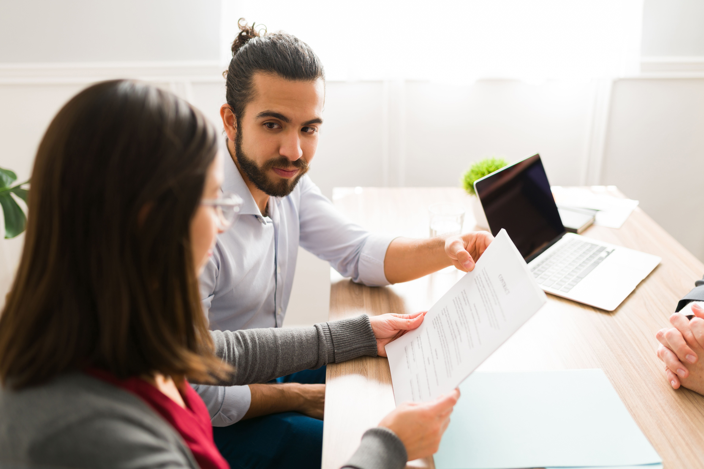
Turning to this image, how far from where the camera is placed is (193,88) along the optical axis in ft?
6.50

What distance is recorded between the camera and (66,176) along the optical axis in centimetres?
46

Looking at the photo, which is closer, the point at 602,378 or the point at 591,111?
the point at 602,378

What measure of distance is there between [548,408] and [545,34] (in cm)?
159

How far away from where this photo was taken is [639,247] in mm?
1239

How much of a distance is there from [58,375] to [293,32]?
5.47 feet

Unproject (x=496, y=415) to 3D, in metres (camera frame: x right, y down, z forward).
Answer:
(0.21, 0.26, 0.70)

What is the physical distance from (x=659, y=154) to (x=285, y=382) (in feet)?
6.19

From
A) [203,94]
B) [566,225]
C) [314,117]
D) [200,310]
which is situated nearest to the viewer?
[200,310]

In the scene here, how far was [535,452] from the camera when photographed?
25.2 inches

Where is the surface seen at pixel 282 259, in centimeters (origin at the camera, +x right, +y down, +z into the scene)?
(-17, 6, 119)

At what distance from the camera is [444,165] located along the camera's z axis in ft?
7.00

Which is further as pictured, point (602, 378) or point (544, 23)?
point (544, 23)

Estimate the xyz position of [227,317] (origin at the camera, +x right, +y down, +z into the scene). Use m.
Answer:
(-0.27, 0.18, 1.05)

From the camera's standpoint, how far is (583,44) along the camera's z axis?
1851mm

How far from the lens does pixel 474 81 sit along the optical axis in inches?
77.8

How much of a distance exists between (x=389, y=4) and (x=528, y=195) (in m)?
1.05

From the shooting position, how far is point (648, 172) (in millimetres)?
2123

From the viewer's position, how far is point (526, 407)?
717 mm

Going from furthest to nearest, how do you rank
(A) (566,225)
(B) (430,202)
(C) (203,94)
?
(C) (203,94), (B) (430,202), (A) (566,225)

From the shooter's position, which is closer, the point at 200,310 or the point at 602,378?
the point at 200,310

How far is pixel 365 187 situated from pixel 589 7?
42.3 inches

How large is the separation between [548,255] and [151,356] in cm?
95
